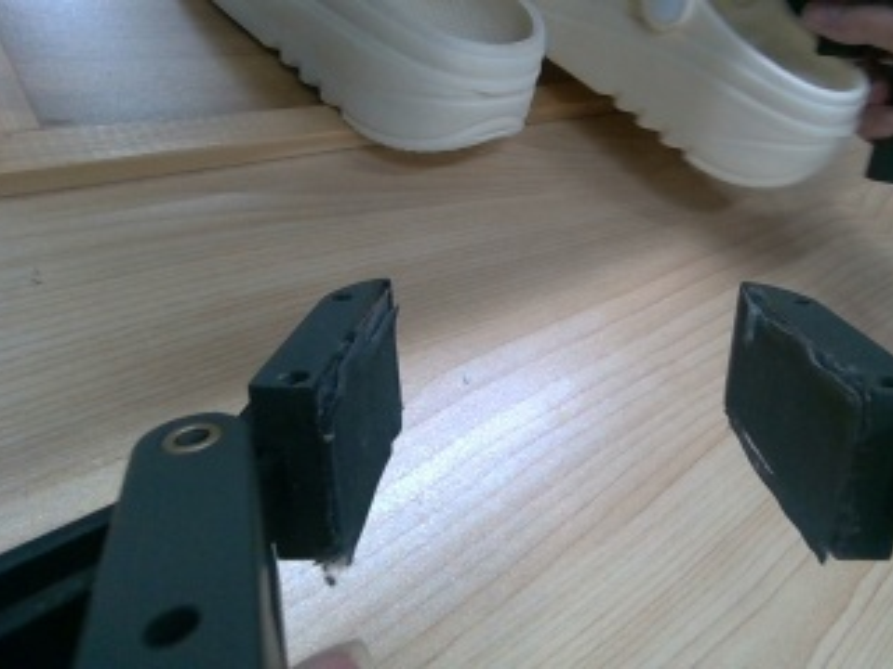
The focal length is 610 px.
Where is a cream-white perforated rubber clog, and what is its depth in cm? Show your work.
Position in the image: (707, 65)
Edge pixels: (604, 93), (866, 93)
Span in the image = 866 − 604 = 262 px
Physical span ≈ 12.1 cm
Distance = focal length × physical span ÷ span in the image = 610 × 12.1 ÷ 262 = 28.2 cm
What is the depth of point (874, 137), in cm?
29.3
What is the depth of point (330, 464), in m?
0.078
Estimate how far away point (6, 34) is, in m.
0.233
